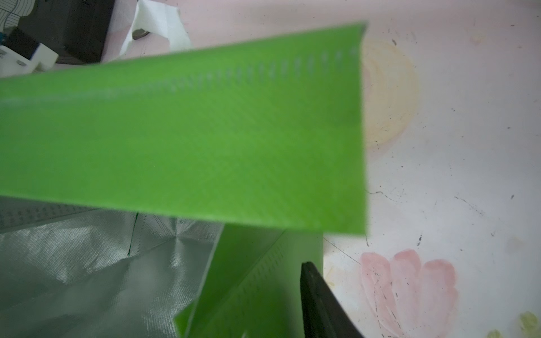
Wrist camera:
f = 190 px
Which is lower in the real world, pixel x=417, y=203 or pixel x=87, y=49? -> pixel x=417, y=203
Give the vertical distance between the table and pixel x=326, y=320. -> 21.6 centimetres
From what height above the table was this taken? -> 28.4 centimetres
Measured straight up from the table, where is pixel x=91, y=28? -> 3.4 centimetres
